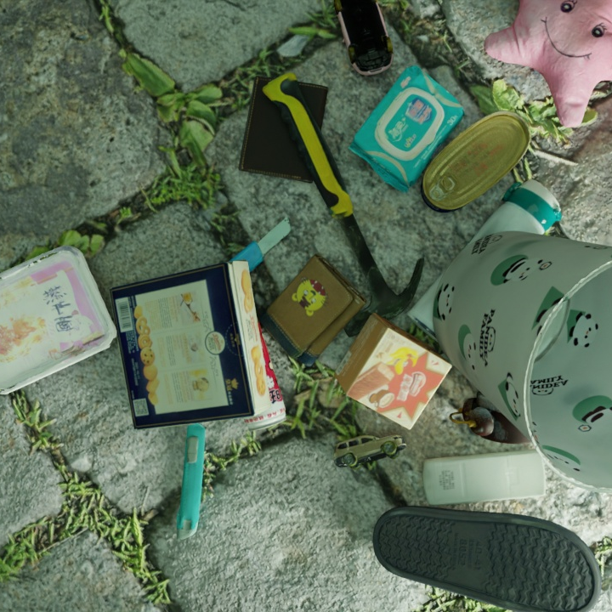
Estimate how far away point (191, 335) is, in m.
0.913
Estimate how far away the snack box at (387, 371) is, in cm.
93.0
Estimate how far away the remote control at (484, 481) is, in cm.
96.9
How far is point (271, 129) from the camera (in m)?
0.967
